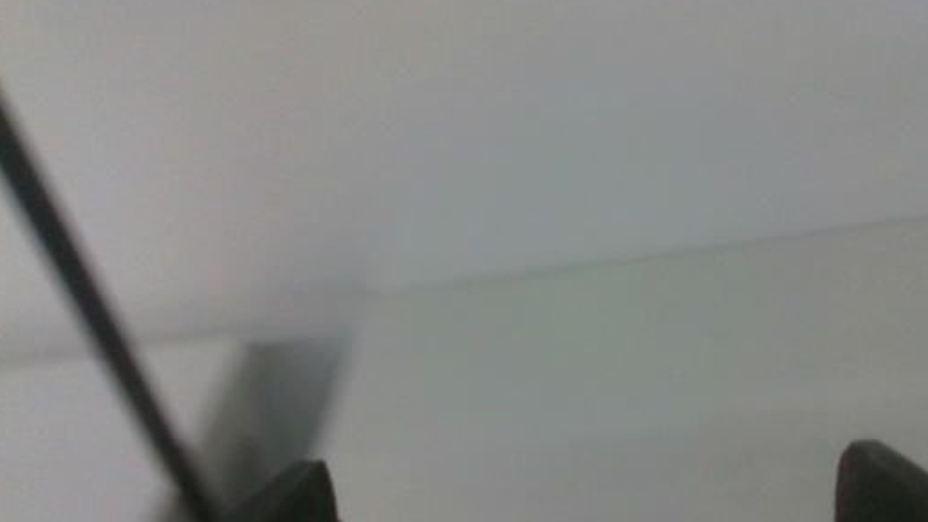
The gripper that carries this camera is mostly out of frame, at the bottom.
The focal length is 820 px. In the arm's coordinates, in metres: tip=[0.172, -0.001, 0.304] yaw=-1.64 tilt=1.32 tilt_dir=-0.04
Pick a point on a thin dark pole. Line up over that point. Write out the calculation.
Thin dark pole: at (20, 174)
Where the gripper would land: below the picture
Gap right in the picture ≈ -0.269 m
Gap up in the picture ≈ 0.272 m
Picture right, in the arm's axes = (cos(yaw), sin(yaw)) = (cos(-1.64), sin(-1.64)) = (-0.069, -0.998)
Picture up, in the arm's axes = (-sin(yaw), cos(yaw)) = (0.998, -0.069)
Move = gap right · picture right + gap up · picture up = -0.269 · (-0.069, -0.998) + 0.272 · (0.998, -0.069) = (0.290, 0.250) m
Target = tip + move = (0.172, -0.001) + (0.290, 0.250) = (0.462, 0.249) m
Distance to move = √(0.290² + 0.250²) = 0.383 m
Lined up before the move (within 0.02 m)? 0.383 ≥ 0.02, so no
